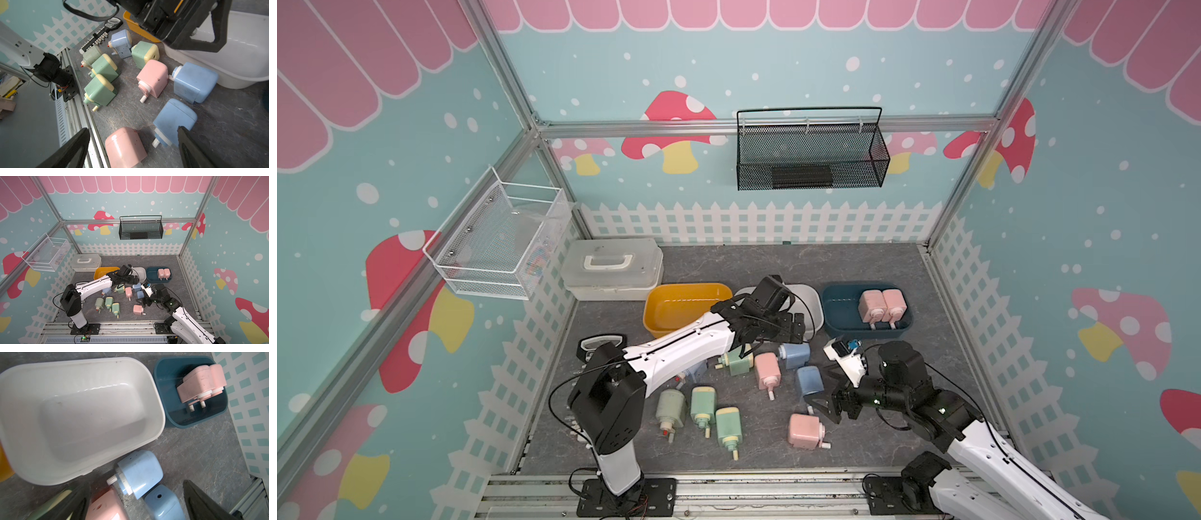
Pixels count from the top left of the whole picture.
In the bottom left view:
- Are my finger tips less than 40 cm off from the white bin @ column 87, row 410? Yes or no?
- yes
